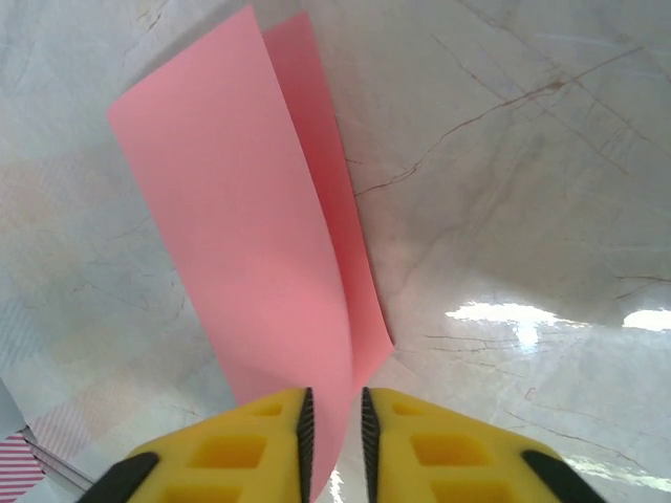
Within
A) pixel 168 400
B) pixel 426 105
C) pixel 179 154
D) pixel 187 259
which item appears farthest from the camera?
pixel 168 400

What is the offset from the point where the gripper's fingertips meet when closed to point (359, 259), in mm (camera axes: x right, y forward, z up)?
(7, 35, 33)

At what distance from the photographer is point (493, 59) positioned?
0.088 metres

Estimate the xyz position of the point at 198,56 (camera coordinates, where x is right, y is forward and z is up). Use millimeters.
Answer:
(-43, 132, 64)

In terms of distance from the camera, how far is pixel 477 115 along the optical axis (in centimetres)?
9.4

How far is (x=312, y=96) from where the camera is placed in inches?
4.55

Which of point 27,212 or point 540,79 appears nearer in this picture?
point 540,79

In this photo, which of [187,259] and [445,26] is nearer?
[445,26]

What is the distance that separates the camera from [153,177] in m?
0.171

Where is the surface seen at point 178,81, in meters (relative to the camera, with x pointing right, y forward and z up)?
(-0.052, 0.141, 0.059)

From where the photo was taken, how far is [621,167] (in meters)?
0.083

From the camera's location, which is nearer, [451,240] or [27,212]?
[451,240]

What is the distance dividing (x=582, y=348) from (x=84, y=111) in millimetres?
209

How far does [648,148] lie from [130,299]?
0.758 feet

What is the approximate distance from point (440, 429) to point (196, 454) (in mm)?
40

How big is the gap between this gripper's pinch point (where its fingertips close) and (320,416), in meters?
0.083

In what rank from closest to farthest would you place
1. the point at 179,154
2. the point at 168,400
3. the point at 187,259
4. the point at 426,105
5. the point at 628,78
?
the point at 628,78 → the point at 426,105 → the point at 179,154 → the point at 187,259 → the point at 168,400

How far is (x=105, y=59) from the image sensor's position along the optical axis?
0.524 feet

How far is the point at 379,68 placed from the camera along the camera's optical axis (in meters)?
0.103

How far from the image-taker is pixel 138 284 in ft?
0.704

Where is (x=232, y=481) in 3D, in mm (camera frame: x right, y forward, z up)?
(-14, 56, -31)

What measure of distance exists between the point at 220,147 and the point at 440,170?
0.078 m

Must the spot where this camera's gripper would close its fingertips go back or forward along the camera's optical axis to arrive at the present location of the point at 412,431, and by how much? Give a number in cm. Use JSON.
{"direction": "back", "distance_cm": 2.4}

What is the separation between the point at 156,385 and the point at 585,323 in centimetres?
23.7

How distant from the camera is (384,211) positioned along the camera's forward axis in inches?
4.63

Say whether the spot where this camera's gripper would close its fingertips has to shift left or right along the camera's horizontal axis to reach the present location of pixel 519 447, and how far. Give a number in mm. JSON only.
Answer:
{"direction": "right", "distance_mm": 27}

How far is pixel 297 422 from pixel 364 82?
83 millimetres
